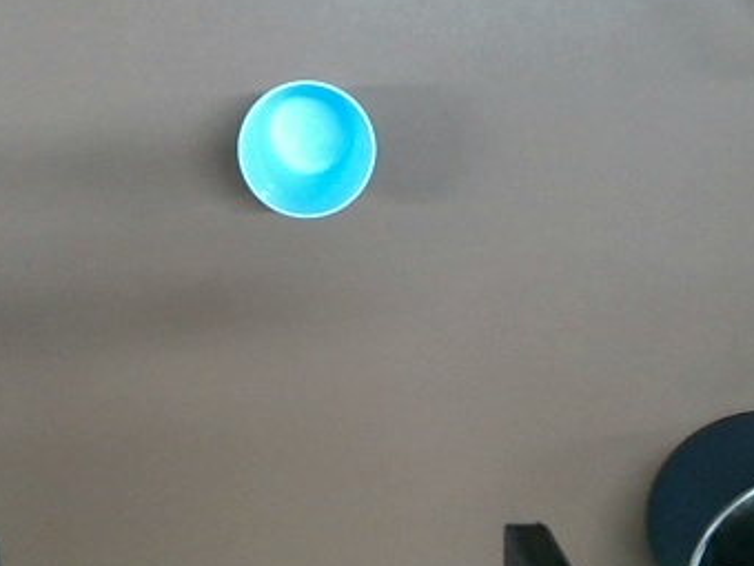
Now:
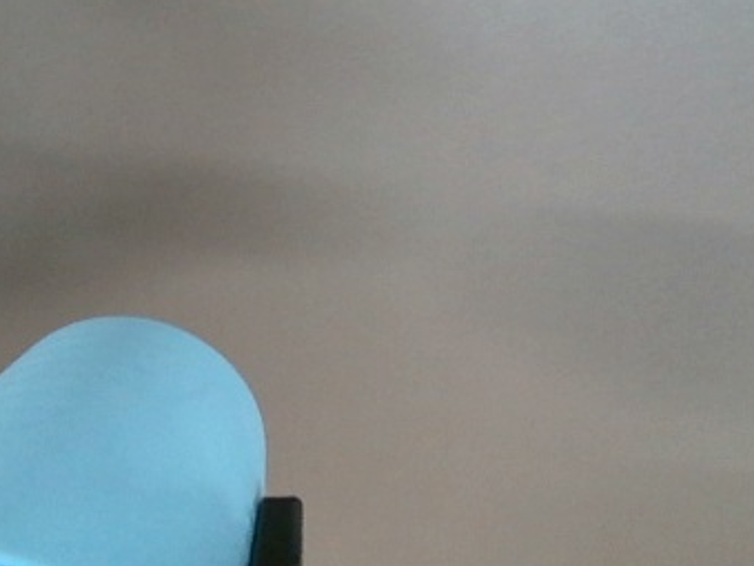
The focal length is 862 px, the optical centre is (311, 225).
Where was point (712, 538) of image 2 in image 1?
[570, 303]
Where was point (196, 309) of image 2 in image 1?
[202, 197]
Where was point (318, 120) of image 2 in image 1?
[255, 61]
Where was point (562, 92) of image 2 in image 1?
[393, 18]
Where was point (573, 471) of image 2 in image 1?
[464, 269]
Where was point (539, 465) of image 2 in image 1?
[441, 268]
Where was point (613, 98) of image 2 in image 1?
[423, 17]
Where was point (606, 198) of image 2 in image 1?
[436, 78]
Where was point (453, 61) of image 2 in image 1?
[326, 11]
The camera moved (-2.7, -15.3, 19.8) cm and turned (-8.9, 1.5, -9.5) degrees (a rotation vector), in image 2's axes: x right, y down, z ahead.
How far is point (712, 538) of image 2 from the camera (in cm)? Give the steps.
Match in image 1: (570, 303)
Lens distortion: small
Corrected for the turn = (570, 303) rotated by (8.9, -1.5, 9.5) degrees = (539, 209)
Parallax in y = 209 - 538 = -329 px
Pixels from centre = 209 - 225 = -16 px
Depth = (focal length · move down - pixels from centre · move ahead) / parallax = (862 · (-15.3) - (-16) · 19.8) / (-329) = (-13188.6 - (-316.8)) / (-329) = -12871.8 / (-329) = 39.1 cm
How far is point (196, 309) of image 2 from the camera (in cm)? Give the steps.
Match in image 1: (202, 197)
Lens distortion: small
Corrected for the turn = (202, 197) rotated by (8.9, -1.5, 9.5) degrees = (194, 41)
Parallax in y = 41 - 309 = -268 px
Pixels from centre = 41 - 225 = -184 px
Depth = (focal length · move down - pixels from centre · move ahead) / parallax = (862 · (-15.3) - (-184) · 19.8) / (-268) = (-13188.6 - (-3643.2)) / (-268) = -9545.4 / (-268) = 35.6 cm
